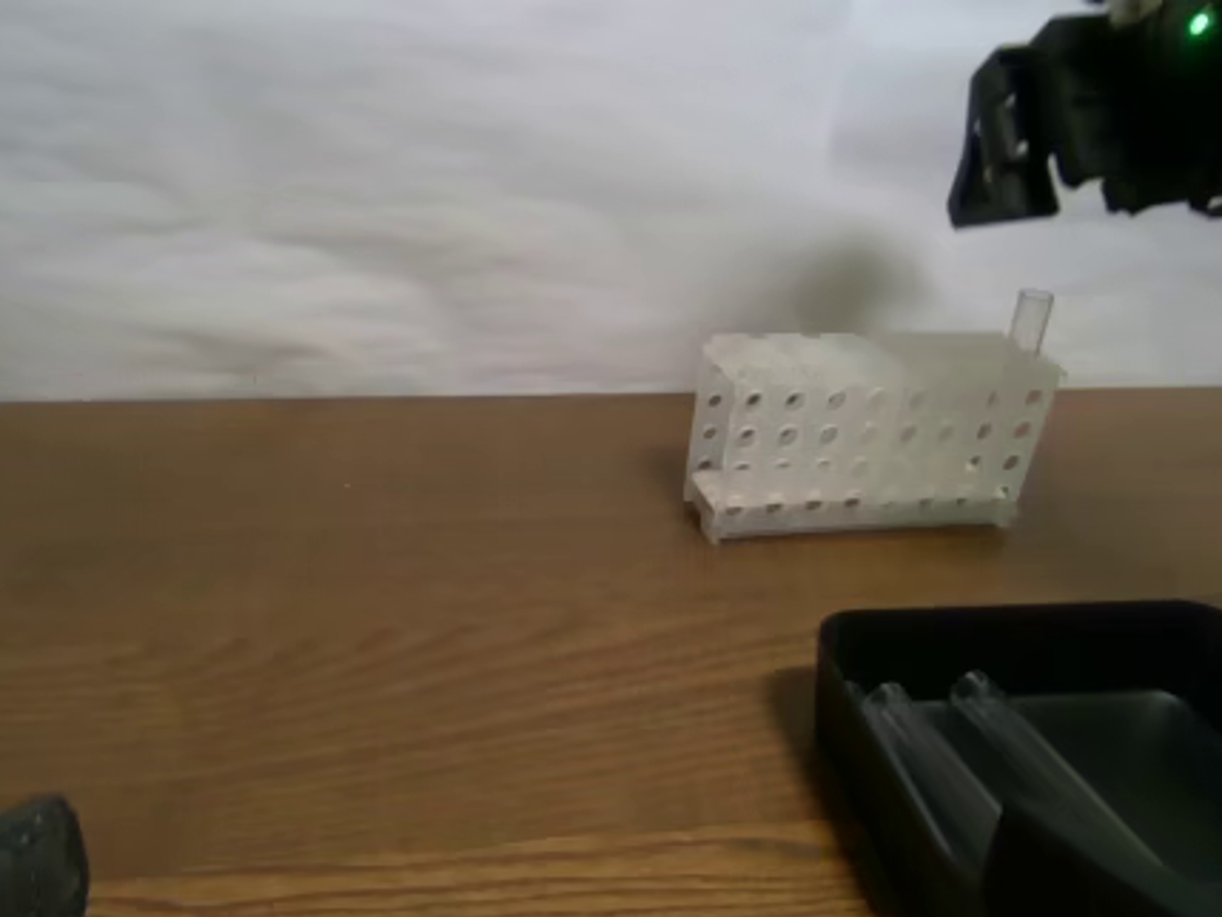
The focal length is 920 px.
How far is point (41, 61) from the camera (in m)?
0.50
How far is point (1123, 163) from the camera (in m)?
0.34
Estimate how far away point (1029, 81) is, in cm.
35.6
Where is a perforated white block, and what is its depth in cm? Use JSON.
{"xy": [861, 431], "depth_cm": 47.4}
